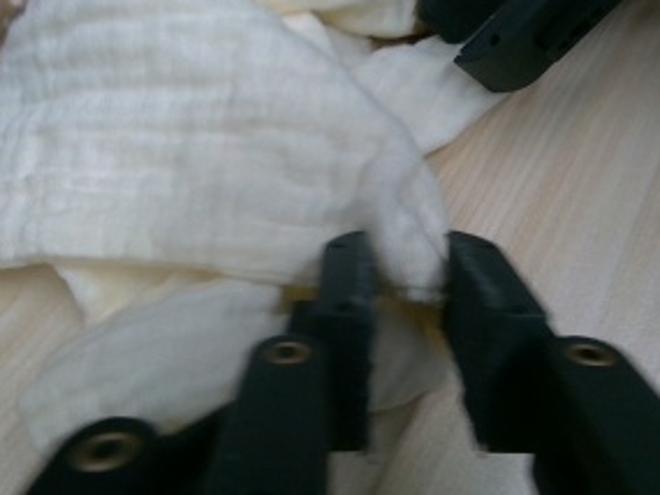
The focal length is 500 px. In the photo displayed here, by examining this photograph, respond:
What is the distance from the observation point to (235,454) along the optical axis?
2.10 inches

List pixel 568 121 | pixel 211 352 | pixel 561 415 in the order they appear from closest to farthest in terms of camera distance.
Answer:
1. pixel 561 415
2. pixel 211 352
3. pixel 568 121

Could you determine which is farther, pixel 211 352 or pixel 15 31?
pixel 15 31

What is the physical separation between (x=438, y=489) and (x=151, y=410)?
0.061 meters

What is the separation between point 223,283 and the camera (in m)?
0.097

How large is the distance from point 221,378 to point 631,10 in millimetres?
188

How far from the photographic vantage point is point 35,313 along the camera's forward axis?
0.125m

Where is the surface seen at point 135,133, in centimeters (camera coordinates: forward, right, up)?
(10.4, -3.9, 2.3)

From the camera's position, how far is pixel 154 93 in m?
0.105

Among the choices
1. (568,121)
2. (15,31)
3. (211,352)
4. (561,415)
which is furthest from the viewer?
(568,121)

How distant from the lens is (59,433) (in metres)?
0.089

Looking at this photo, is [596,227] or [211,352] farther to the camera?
[596,227]

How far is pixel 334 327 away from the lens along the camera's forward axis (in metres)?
0.073

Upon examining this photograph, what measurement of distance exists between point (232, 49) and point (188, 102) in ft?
0.046

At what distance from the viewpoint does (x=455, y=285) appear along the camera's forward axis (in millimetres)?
89

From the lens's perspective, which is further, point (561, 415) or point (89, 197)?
point (89, 197)

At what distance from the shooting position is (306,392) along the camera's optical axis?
6.2 cm

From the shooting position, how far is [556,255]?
130mm

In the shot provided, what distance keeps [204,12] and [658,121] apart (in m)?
0.137

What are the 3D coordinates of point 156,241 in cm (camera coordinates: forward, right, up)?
(9.8, -3.3, 0.1)

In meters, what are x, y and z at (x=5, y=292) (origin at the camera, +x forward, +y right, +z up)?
(0.128, -0.079, -0.011)

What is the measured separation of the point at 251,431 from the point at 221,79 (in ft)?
0.235

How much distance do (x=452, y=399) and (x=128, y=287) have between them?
0.070m
